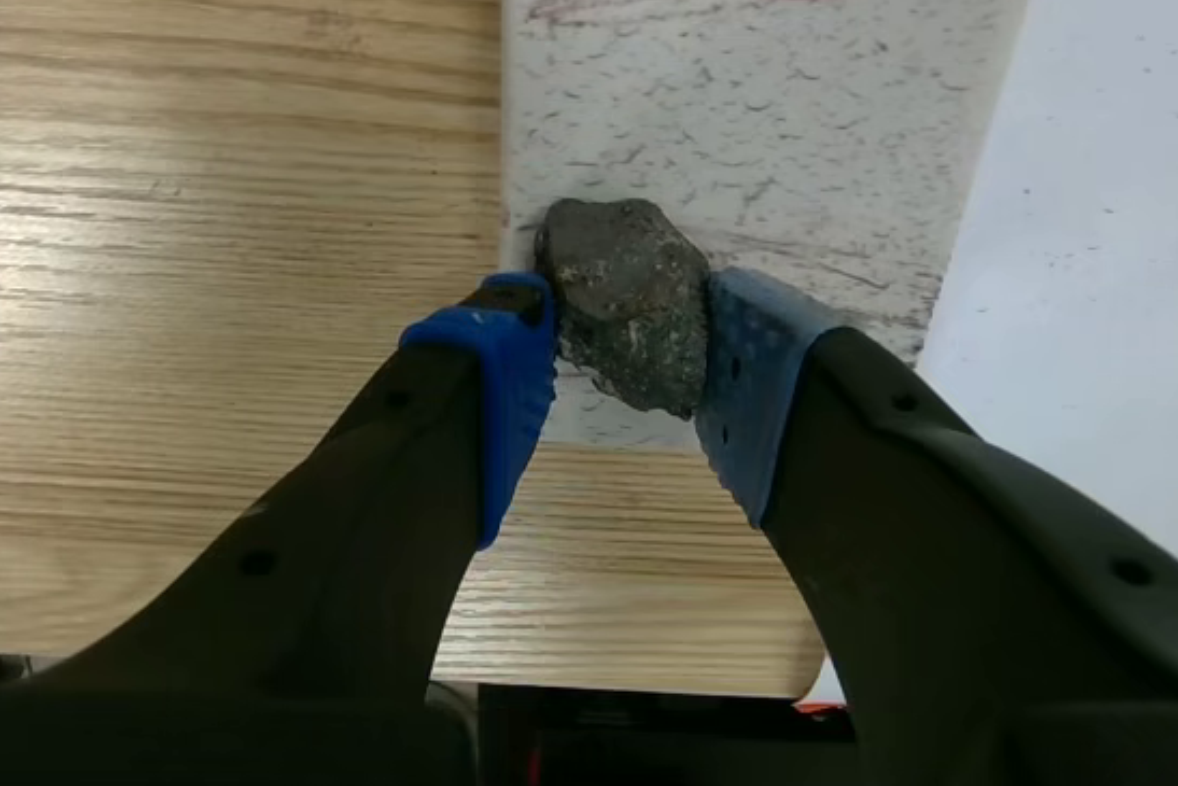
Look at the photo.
the dark grey mineral breadth (centimetres): 2.1
the dark grey mineral distance to camera (centimetres): 11.9
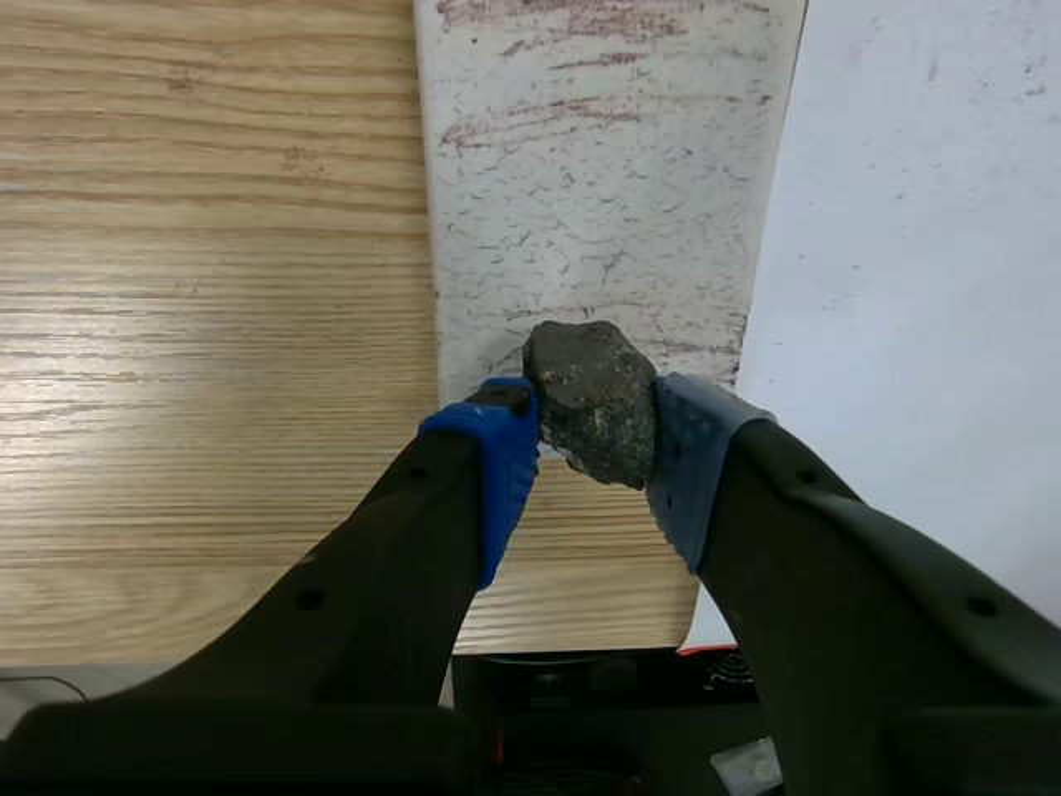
the dark grey rock breadth (centimetres): 2.2
the dark grey rock distance to camera (centimetres): 12.1
